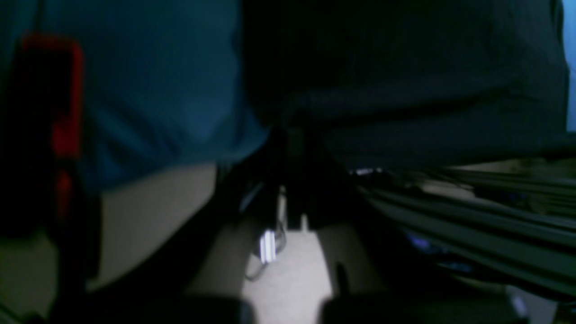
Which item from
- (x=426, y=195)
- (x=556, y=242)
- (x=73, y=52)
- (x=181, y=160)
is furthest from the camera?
(x=426, y=195)

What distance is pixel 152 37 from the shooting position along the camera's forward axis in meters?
0.150

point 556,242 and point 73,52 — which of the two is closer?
point 73,52

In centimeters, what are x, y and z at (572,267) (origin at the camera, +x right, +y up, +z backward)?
(26.9, -9.9, -22.8)

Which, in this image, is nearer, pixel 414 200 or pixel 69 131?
pixel 69 131

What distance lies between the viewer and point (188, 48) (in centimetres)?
16.0

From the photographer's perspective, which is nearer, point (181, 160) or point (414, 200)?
point (181, 160)

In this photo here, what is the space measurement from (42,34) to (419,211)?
0.414m

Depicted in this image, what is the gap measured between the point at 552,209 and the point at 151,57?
1182 millimetres

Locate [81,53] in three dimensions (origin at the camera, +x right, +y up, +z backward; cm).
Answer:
(-11.7, 6.1, -13.3)

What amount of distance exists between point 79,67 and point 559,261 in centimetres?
41.7

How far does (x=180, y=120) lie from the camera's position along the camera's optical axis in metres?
0.163

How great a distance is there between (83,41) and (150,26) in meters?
0.036

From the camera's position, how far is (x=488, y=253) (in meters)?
0.285

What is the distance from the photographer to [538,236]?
0.247 metres

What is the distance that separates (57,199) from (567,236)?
1.333ft

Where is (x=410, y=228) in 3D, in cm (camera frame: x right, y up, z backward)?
(18.0, -9.7, -37.1)

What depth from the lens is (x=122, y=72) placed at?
145 millimetres

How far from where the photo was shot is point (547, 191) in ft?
2.649

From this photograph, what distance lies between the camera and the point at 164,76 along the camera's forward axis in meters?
0.156

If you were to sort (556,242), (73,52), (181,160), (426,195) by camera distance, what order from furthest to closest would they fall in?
1. (426,195)
2. (556,242)
3. (181,160)
4. (73,52)

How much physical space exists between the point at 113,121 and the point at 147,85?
0.096 ft

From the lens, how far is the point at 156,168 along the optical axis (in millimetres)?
161
